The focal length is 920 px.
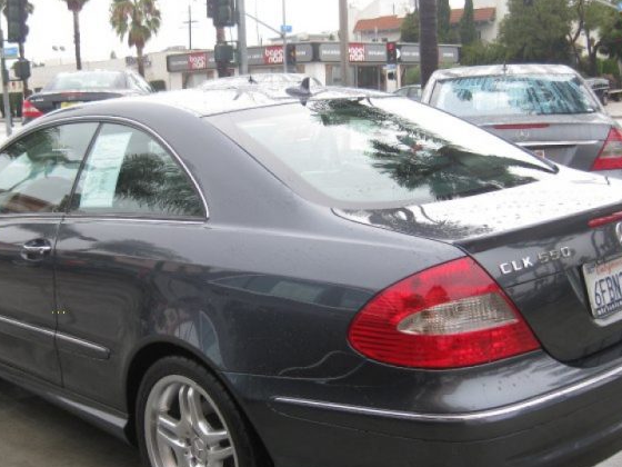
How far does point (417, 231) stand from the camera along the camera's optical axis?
2.75m

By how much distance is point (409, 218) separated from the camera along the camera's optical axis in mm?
2891

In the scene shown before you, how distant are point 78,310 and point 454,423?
166cm

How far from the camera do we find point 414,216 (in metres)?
2.92

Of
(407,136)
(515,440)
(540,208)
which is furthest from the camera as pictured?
(407,136)

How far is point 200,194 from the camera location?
323 cm

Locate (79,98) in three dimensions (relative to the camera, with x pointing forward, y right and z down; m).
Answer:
(15.93, -4.01, -2.34)

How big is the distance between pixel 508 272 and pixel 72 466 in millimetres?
2187

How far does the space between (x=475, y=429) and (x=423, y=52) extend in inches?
606

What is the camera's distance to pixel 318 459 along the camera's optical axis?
2.74m

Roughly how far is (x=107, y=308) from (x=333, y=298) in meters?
1.08

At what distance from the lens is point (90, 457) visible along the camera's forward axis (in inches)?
157

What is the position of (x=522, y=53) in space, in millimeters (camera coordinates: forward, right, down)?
(66599, 15010, -12731)

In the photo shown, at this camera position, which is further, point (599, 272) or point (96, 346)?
point (96, 346)

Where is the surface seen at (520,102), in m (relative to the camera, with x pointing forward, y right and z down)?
(8.23, 1.84, -1.15)

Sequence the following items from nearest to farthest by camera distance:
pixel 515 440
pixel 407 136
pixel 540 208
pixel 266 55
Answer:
pixel 515 440 → pixel 540 208 → pixel 407 136 → pixel 266 55

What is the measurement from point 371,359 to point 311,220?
20.6 inches

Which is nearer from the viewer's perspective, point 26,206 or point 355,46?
point 26,206

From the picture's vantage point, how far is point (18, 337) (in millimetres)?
3941

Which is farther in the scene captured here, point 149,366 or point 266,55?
point 266,55

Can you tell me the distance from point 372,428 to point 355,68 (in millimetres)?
67300

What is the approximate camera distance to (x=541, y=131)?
7511 mm

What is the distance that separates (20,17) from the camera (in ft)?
53.9
